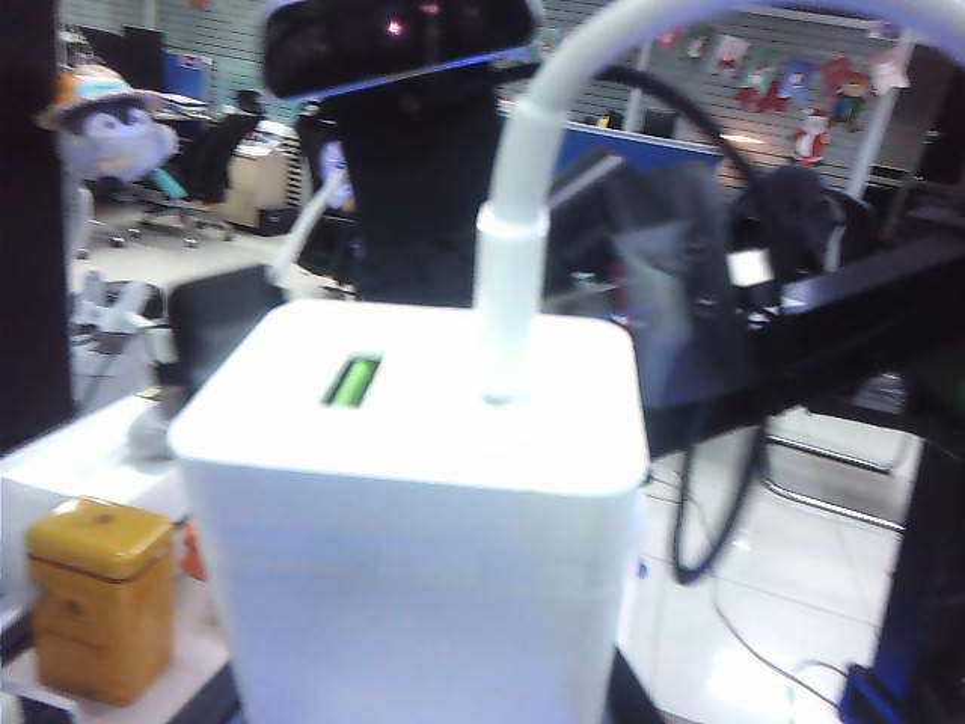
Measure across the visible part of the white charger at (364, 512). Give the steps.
Real span ≈ 4.1 cm
Endpoints: (192, 512), (634, 512)
Apparent span = 634 - 192 = 442 px
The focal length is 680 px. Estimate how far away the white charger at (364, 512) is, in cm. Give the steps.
Depth = focal length * real span / apparent span = 680 * 4.1 / 442 = 6.3 cm
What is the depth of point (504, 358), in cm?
6.8
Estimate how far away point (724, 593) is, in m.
1.958
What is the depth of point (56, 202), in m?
0.450
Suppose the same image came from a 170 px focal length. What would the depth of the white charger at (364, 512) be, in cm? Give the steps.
Depth = focal length * real span / apparent span = 170 * 4.1 / 442 = 1.6 cm
